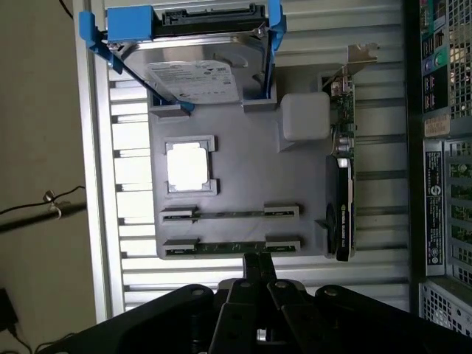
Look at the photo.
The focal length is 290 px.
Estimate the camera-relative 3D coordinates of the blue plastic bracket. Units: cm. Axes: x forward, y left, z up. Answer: (15.5, -2.3, 8.5)
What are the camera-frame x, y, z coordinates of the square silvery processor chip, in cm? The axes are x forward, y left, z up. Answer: (30.7, 4.9, 1.5)
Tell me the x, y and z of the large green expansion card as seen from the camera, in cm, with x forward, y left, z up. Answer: (24.1, -8.9, -0.4)
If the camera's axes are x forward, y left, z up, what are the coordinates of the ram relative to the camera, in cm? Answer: (31.3, 0.7, -7.2)
